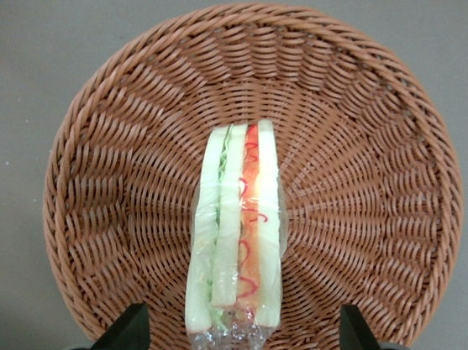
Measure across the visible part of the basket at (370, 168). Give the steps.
Real size: about 28.9 cm
Edge pixels: (44, 203), (462, 203)
Size in pixels = 462 - 44 = 418 px
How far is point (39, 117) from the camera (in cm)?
26.3
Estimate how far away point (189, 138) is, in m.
0.259
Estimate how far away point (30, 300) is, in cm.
28.0
